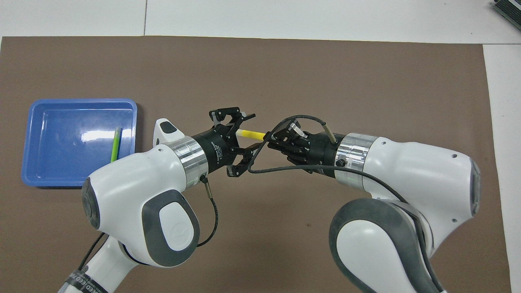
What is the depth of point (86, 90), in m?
0.896
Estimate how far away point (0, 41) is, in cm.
93.0
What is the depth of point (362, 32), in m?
0.939
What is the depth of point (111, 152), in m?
0.856
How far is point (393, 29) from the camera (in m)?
0.941
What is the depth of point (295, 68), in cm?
92.6
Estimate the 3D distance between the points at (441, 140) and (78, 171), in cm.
114.1
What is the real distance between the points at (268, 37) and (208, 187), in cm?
53.1
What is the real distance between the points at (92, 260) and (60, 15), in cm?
89.4
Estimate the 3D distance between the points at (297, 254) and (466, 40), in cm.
90.1
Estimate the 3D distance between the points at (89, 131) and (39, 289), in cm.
48.2
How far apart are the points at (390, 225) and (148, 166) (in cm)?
32.7
